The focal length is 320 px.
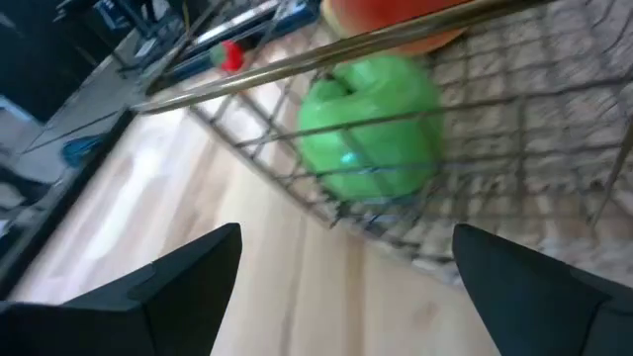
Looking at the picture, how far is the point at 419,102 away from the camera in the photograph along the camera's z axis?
0.148 meters

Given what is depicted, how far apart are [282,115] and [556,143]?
0.227 m

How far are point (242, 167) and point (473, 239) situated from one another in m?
0.235

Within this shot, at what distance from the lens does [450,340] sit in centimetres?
14.2

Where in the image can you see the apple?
(371, 130)

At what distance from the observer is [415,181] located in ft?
0.524

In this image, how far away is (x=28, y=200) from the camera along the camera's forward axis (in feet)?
8.891

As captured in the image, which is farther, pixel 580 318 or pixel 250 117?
pixel 250 117

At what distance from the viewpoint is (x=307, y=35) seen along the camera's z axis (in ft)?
1.348

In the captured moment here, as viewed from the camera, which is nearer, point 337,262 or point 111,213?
point 337,262

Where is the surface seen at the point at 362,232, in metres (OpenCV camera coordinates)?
(0.026, 0.032, 0.197)

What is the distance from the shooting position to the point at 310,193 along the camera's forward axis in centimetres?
23.8

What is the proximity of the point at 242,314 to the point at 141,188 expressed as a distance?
234mm

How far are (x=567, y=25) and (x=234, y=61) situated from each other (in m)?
0.367

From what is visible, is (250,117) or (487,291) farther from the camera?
(250,117)

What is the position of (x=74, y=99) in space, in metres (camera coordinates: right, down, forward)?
(-3.204, -1.071, 4.149)

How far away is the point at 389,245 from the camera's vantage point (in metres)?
0.183

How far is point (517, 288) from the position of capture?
0.251 feet
